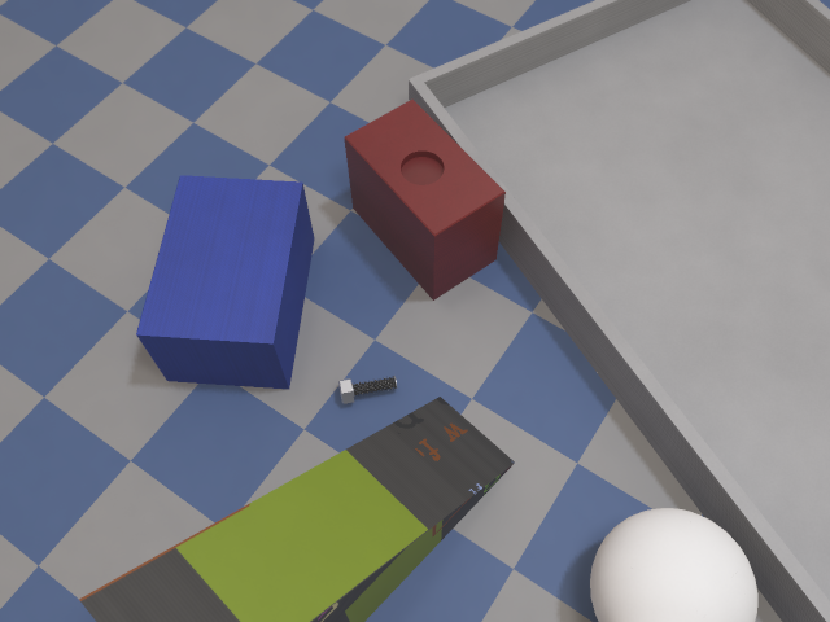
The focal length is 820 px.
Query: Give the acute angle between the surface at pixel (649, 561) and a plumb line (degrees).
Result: 60°
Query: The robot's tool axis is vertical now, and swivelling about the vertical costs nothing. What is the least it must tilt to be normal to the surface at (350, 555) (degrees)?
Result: 36°
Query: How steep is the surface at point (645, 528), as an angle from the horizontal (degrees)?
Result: 48°
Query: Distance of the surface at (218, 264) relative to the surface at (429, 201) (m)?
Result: 0.087 meters
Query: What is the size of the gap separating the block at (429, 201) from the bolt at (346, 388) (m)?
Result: 0.042 meters
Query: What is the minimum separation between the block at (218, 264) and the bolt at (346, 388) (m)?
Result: 0.021 meters
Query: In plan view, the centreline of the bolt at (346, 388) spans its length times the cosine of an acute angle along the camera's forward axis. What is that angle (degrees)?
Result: 80°
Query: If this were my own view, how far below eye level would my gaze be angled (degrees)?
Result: 61°
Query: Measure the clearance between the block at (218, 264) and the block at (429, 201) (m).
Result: 0.024 meters
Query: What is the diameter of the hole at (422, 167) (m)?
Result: 0.018 meters
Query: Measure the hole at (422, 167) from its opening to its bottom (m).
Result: 0.004 meters
